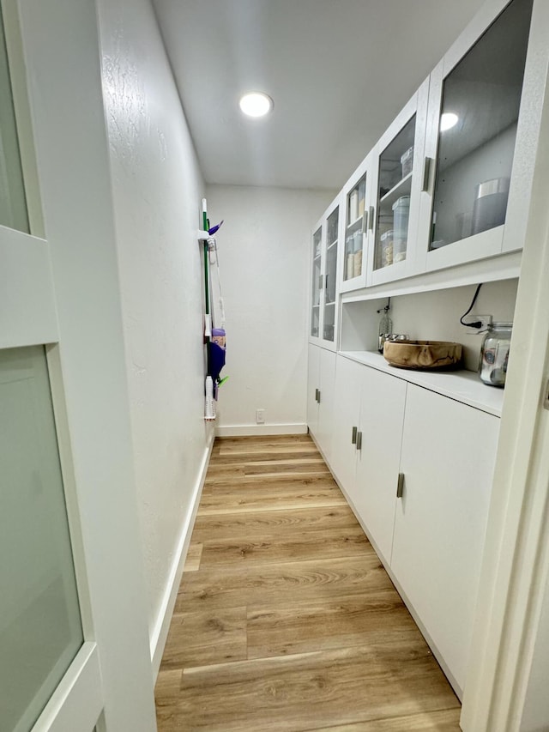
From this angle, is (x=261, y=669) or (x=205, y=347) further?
(x=205, y=347)

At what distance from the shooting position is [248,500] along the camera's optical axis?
70.1 inches

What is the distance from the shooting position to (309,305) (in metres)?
2.65

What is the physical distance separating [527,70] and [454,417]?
2.78 feet

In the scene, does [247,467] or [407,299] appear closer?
[407,299]

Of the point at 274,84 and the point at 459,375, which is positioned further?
the point at 274,84

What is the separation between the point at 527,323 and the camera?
58 cm

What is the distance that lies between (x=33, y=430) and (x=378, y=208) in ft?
5.16

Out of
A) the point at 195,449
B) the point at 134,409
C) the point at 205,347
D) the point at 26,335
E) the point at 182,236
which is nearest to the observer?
the point at 26,335

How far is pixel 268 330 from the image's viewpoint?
263 cm

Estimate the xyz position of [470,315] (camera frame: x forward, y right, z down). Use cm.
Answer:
(118, 83, -22)

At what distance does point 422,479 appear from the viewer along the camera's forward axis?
38.1 inches

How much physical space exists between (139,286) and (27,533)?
2.20 feet

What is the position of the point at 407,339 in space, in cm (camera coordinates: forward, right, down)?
(148, 70, -14)

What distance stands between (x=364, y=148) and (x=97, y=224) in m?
2.04

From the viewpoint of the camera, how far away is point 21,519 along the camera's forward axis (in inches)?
14.0

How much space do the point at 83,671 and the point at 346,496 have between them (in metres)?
1.58

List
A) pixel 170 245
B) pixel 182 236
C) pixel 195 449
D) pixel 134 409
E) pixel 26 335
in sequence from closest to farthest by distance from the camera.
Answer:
pixel 26 335
pixel 134 409
pixel 170 245
pixel 182 236
pixel 195 449

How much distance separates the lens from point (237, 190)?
239cm

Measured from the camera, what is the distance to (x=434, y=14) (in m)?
1.01

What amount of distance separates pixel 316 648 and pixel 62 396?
1202mm

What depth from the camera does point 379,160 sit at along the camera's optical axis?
4.36 feet

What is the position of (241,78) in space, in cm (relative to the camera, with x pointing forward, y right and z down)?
(130, -15, -134)
